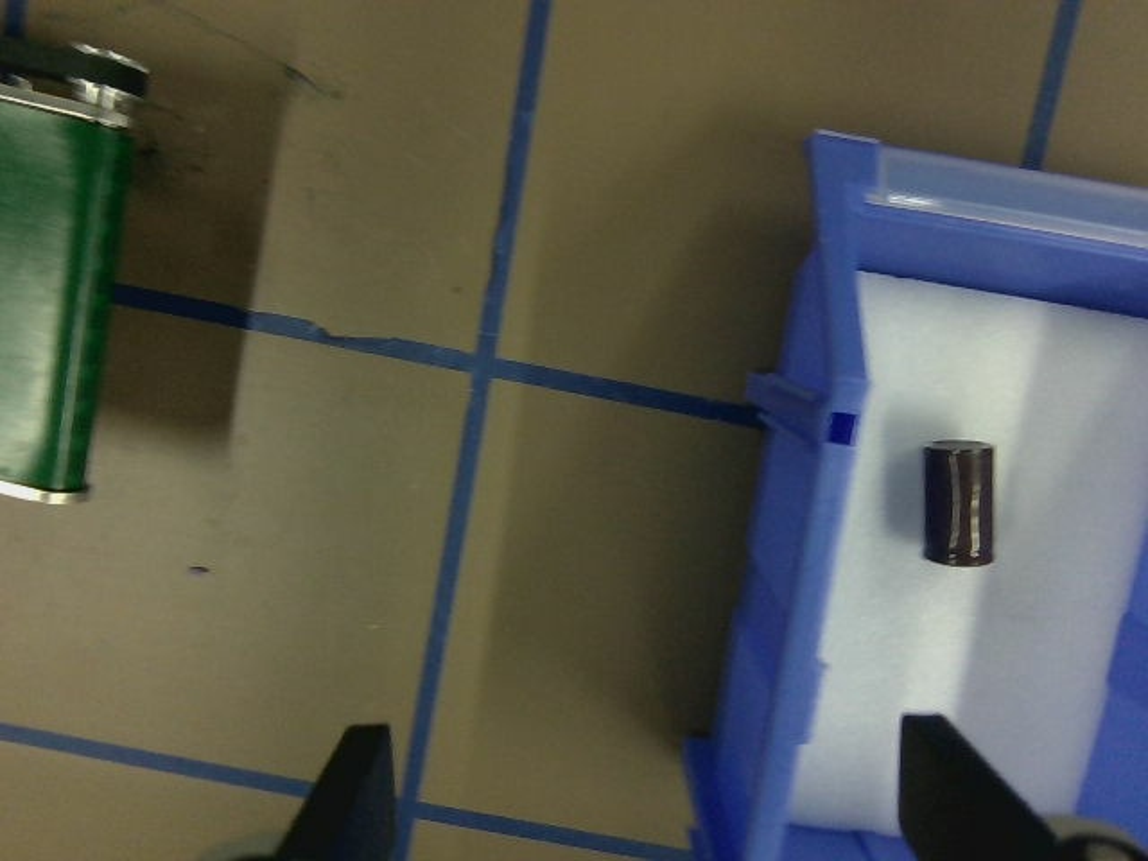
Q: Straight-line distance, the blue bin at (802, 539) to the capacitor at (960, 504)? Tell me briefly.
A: 12.7 centimeters or so.
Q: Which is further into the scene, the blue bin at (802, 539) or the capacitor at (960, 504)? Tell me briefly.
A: The capacitor is further.
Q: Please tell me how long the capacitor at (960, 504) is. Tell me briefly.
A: close to 5.8 centimeters
